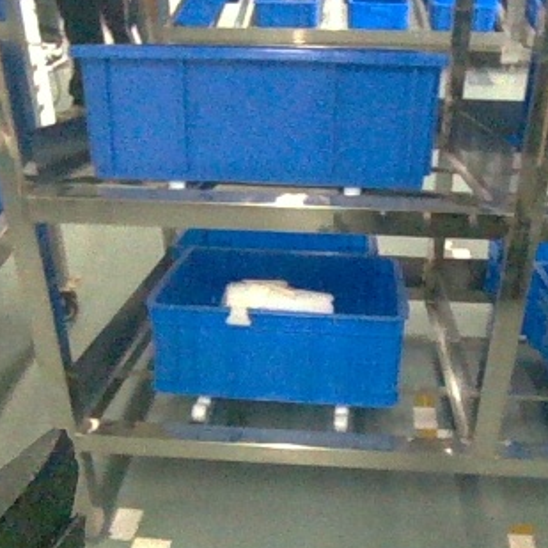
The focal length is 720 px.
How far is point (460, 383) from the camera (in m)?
1.347
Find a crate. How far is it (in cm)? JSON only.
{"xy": [293, 357], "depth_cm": 116.8}
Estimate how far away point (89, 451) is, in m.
1.129
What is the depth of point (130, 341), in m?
1.436
